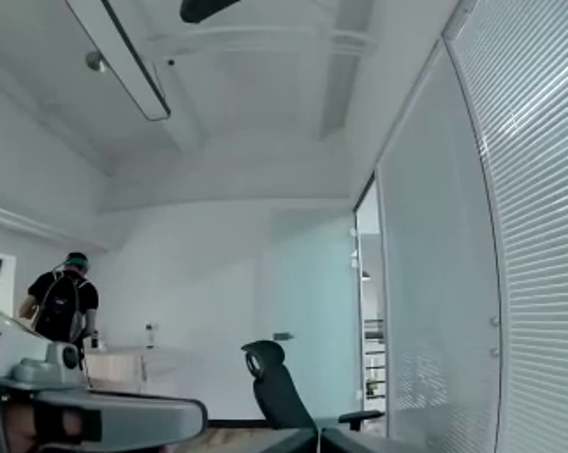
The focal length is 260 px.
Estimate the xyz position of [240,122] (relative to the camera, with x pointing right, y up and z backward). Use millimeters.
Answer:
(-536, 1266, -3277)

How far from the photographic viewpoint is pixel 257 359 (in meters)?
1.069

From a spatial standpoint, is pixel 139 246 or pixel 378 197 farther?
pixel 139 246

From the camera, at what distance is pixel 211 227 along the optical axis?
3063 millimetres

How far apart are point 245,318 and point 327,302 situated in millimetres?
907

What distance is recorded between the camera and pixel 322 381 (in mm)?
2400

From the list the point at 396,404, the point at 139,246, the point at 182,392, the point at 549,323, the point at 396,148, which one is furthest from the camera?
the point at 139,246

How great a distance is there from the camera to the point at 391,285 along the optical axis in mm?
1667

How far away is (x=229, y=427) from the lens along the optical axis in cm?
234.1

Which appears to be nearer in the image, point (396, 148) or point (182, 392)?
point (396, 148)

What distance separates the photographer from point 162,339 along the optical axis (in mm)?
2673

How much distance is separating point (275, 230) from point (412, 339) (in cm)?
200.4

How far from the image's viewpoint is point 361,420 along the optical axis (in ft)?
3.790

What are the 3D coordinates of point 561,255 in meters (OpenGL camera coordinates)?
(0.654, -0.020, -0.430)

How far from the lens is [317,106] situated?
296.6cm

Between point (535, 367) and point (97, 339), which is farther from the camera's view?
point (97, 339)

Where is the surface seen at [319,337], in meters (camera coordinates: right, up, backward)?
(0.353, -1.157, -2.567)

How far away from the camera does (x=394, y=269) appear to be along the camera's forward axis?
5.345 feet

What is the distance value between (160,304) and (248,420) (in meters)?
1.623

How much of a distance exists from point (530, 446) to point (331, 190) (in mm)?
2961

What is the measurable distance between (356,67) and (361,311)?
2.541 metres

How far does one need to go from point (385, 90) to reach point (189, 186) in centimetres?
239.5

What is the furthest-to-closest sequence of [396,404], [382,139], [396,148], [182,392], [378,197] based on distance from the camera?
[182,392], [378,197], [382,139], [396,148], [396,404]
